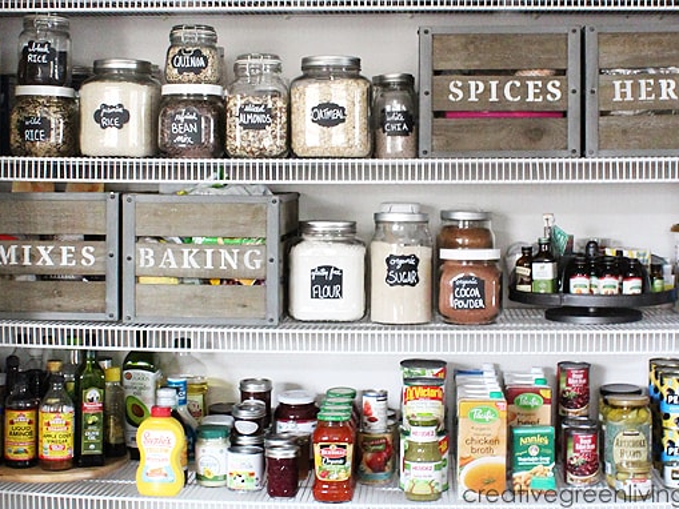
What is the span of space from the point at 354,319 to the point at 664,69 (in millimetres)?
795

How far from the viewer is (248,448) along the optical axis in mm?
2208

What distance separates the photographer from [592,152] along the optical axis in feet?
6.99

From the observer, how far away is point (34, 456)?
2.26 meters

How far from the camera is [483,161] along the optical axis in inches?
83.4

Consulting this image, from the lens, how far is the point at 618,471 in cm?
217

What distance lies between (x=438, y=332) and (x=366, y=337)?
152 millimetres

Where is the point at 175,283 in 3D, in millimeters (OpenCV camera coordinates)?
(-334, 58, 2193)

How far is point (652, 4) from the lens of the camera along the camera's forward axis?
2.14m

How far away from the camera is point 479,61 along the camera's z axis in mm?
2145

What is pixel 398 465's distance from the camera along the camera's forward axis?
2320 mm

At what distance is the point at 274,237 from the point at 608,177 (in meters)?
0.69

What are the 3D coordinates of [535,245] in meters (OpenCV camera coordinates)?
(0.43, -0.02, 2.38)

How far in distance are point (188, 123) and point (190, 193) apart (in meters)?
0.15

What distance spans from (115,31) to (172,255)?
0.59 meters

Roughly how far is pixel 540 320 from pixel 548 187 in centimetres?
32

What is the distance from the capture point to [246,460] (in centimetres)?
219

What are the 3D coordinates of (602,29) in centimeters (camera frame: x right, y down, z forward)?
(52, -44, 212)
